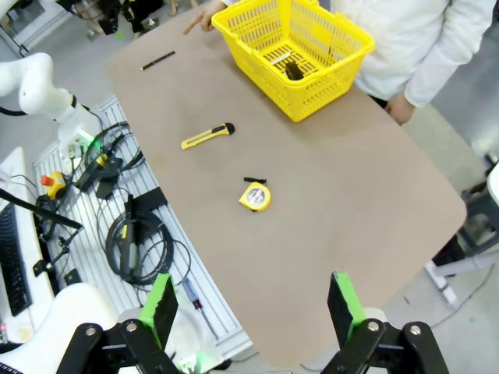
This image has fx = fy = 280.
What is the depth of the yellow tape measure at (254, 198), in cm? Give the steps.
Real size ≈ 6.8 cm
Edge pixels: (252, 209), (260, 180)
Apparent size = √((260 - 252)² + (209 - 180)²) = 30 px
Depth = focal length × real size / apparent size = 280 × 6.8 / 30 = 63.5 cm
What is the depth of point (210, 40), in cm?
86.6
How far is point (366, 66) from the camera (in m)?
0.682
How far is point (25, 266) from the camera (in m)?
0.745
